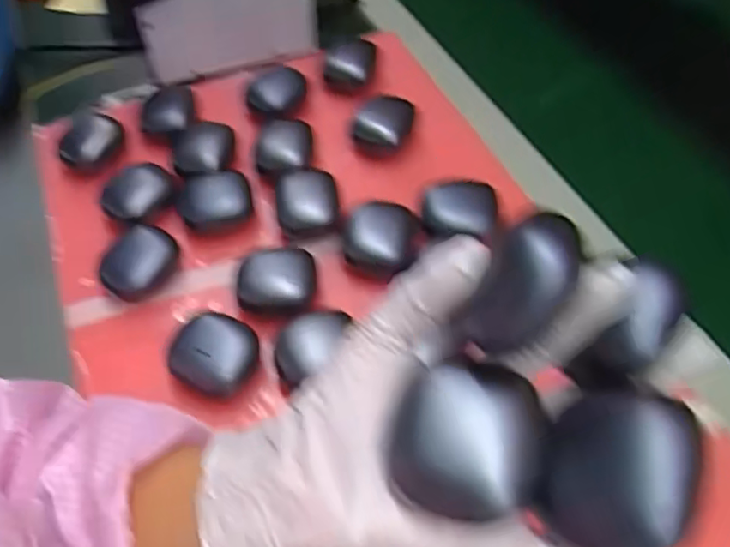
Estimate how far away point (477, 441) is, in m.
0.198
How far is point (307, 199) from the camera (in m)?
0.438
